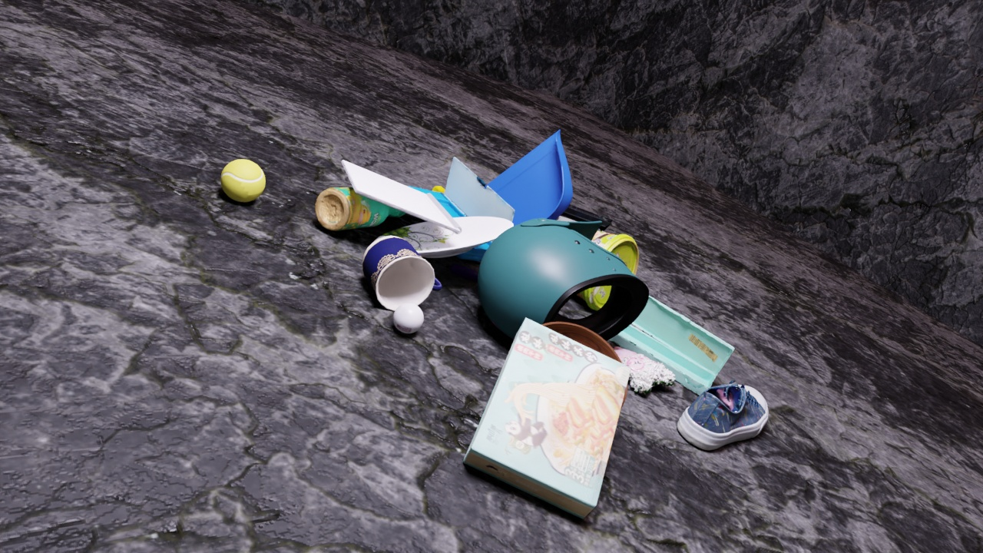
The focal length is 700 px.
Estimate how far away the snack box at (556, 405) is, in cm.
79.5
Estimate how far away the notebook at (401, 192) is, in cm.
118.0
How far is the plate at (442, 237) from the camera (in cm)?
115.0
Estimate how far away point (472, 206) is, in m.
1.264
